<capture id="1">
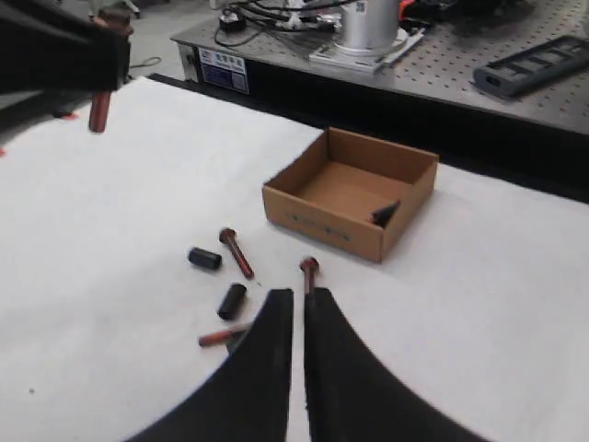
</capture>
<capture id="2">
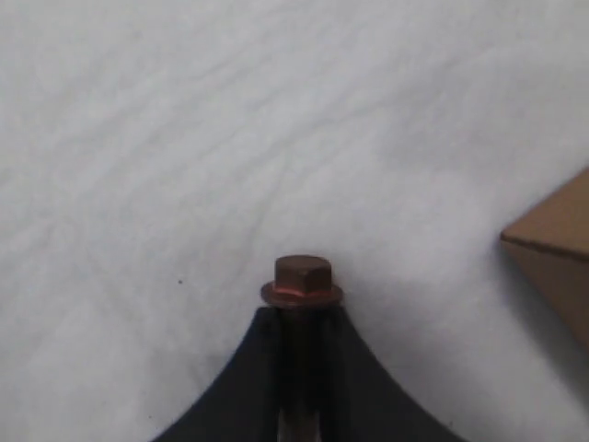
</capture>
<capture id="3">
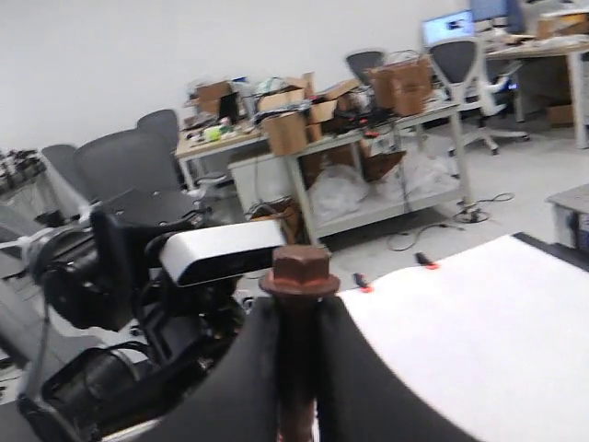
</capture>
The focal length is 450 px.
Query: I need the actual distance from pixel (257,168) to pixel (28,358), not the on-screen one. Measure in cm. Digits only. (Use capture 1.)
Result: 32.9
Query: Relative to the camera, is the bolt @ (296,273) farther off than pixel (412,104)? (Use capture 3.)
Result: No.
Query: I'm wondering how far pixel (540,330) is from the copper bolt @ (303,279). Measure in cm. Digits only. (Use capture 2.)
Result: 6.6
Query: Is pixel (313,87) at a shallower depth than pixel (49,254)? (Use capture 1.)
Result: No.
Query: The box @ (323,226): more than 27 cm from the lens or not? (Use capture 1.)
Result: Yes.
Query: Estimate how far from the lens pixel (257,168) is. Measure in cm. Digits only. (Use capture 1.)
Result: 60.6
